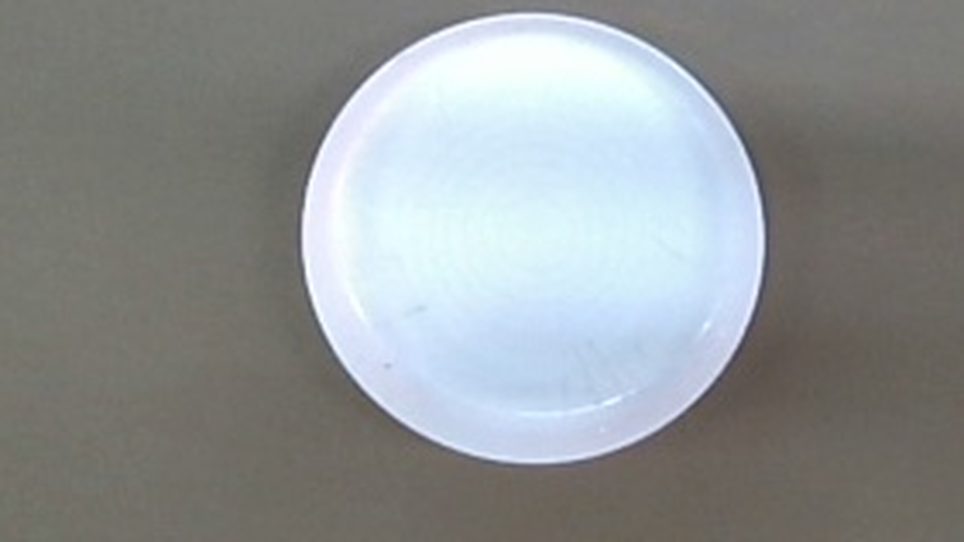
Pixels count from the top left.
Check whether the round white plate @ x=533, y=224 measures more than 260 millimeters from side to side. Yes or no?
no

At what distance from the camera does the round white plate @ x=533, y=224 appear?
around 54.2 centimeters

